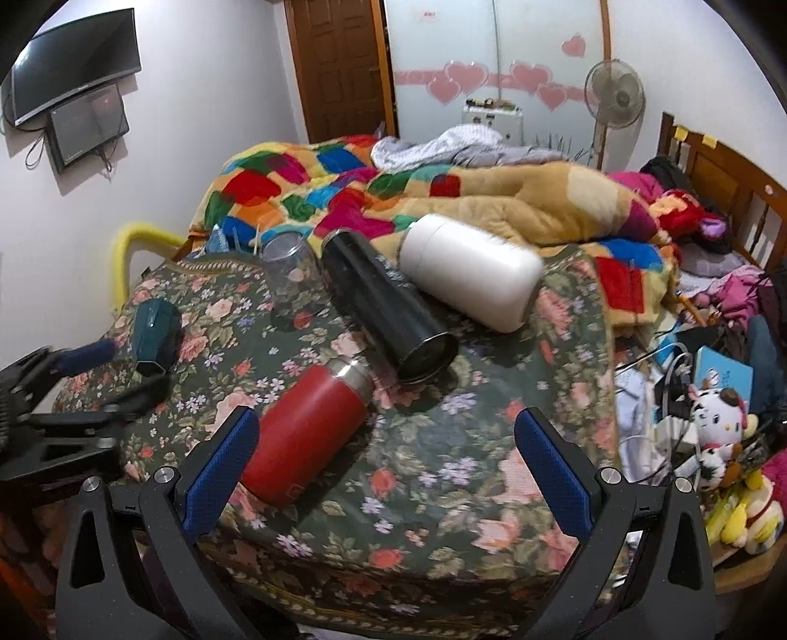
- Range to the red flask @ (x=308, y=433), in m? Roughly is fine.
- 0.20 meters.
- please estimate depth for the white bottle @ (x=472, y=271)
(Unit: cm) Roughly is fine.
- 26 centimeters.
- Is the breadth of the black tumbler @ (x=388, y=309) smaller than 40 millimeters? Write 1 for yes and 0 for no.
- 0
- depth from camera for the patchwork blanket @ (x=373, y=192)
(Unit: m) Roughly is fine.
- 0.75 meters.
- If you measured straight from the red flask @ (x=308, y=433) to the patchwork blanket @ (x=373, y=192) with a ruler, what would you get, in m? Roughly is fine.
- 0.70 meters.
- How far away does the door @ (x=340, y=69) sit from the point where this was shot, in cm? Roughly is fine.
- 193 centimeters.
